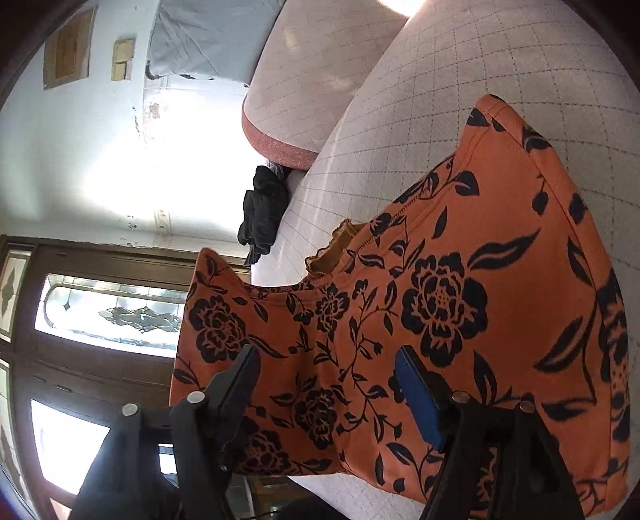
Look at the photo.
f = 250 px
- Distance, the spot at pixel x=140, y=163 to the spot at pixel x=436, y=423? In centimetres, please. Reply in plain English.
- distance from the spot at pixel x=140, y=163 to the spot at pixel x=436, y=423 is roughly 111.1 centimetres
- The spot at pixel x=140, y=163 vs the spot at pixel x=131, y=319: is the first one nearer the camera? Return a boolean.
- True
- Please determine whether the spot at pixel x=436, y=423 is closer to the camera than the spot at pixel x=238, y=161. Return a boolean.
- True
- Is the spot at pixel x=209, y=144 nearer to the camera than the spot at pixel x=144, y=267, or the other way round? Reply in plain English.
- Comparing how far the spot at pixel x=144, y=267 and the spot at pixel x=209, y=144 are from the camera, the nearer is the spot at pixel x=209, y=144.
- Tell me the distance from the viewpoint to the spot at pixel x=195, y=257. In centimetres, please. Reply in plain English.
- Relative to the camera, the spot at pixel x=195, y=257 sits at a depth of 114.6 centimetres.
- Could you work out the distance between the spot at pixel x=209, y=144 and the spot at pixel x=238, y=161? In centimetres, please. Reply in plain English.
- Taking depth into account, the spot at pixel x=209, y=144 and the spot at pixel x=238, y=161 are 13.5 centimetres apart.
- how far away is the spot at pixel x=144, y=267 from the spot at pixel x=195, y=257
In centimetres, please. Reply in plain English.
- As the crow flies, the spot at pixel x=195, y=257 to the spot at pixel x=144, y=267 is 29.5 centimetres.
